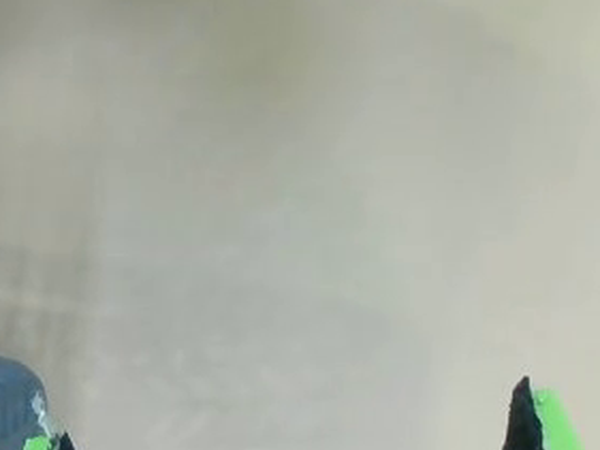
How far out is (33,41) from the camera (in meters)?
0.31

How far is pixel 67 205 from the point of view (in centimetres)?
31.2

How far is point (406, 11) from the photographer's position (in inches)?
11.87

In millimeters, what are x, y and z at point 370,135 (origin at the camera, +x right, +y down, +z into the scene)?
(28, -35, 304)

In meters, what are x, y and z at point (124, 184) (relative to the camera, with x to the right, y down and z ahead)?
(-0.071, -0.017, 0.310)

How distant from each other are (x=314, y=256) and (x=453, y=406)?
83 mm

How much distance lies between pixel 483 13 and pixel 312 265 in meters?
0.12

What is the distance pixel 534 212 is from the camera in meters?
0.30

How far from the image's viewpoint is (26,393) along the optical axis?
0.30 metres

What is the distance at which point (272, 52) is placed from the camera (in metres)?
0.30

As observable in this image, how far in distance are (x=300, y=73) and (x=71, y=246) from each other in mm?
118

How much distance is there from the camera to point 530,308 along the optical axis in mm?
303

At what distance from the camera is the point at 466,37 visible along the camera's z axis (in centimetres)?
30.1

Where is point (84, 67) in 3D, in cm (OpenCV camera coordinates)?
(-8.8, -6.7, 30.9)

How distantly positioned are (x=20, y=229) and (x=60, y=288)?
0.03 meters

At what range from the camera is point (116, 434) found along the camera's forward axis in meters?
0.31

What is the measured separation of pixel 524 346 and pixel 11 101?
23.6 cm

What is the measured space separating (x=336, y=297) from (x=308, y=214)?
0.04 metres
